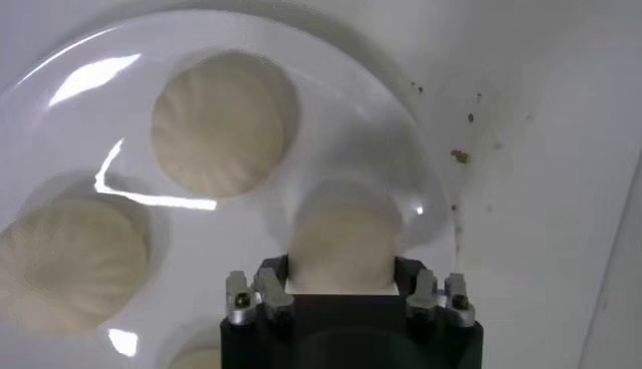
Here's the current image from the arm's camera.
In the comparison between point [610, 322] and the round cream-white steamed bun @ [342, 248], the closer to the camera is the round cream-white steamed bun @ [342, 248].
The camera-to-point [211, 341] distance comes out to 0.236 m.
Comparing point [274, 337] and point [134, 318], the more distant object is point [134, 318].
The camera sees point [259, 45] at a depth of 0.199 m.
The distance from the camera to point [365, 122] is 0.217 m.
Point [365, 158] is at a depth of 0.225 m.
